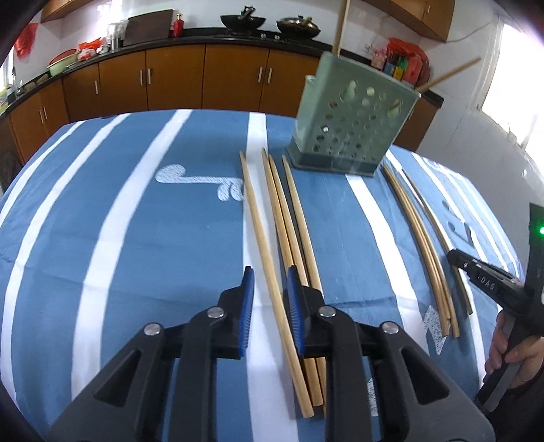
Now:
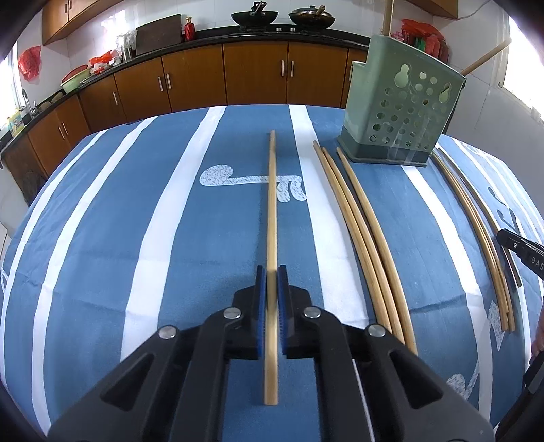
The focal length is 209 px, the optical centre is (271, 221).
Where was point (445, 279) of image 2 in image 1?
[372, 279]
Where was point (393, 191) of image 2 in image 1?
[330, 197]
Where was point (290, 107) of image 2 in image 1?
[250, 115]
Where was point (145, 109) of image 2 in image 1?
[122, 102]
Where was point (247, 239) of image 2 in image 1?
[186, 229]
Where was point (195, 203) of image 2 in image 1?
[149, 196]
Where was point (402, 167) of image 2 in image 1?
[346, 176]
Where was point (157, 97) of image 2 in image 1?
[135, 91]
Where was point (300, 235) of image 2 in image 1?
[231, 229]
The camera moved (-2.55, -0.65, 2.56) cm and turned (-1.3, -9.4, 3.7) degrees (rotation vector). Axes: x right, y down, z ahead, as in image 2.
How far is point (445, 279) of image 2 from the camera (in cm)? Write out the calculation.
In image 1: (372, 279)
Lens distortion: too large to triangulate
Depth by eye ≈ 12.3 cm
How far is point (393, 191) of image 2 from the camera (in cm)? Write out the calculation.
In image 1: (330, 197)
Lens distortion: too large to triangulate
Depth by eye ≈ 18.6 cm
